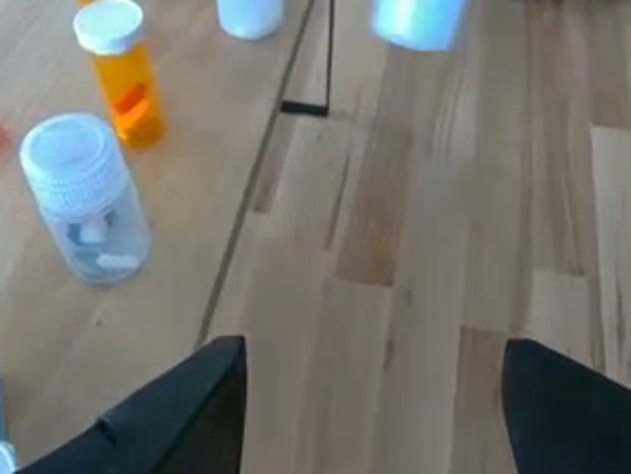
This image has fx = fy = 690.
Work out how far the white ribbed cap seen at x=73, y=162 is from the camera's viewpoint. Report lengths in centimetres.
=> I'd say 22.7 centimetres.
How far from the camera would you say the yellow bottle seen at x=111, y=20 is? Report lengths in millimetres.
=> Maybe 271 millimetres.
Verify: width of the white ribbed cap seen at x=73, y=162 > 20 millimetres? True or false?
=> True
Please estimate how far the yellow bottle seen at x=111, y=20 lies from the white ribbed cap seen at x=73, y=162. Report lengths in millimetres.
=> Straight line: 76 millimetres.
